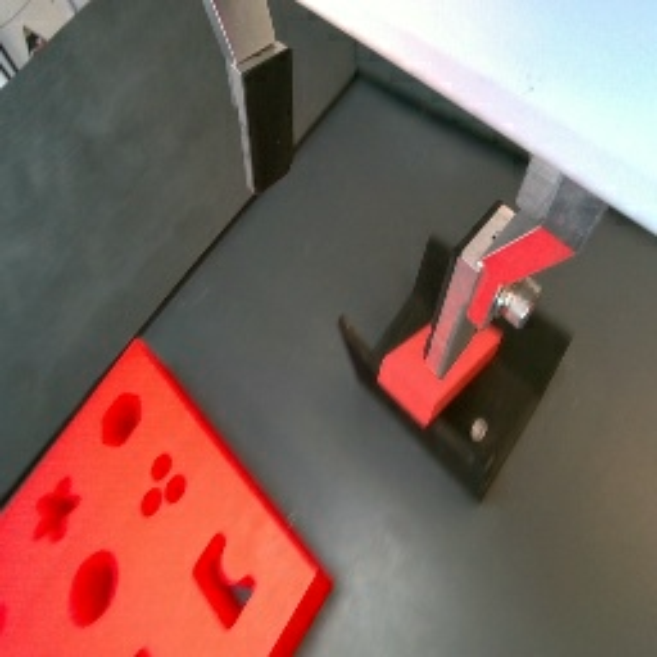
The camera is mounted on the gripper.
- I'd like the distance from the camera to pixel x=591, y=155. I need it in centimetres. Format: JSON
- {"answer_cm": 6.3}
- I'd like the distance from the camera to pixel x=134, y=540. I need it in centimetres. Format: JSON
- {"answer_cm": 29.0}
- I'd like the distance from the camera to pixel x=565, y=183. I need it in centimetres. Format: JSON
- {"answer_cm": 8.3}
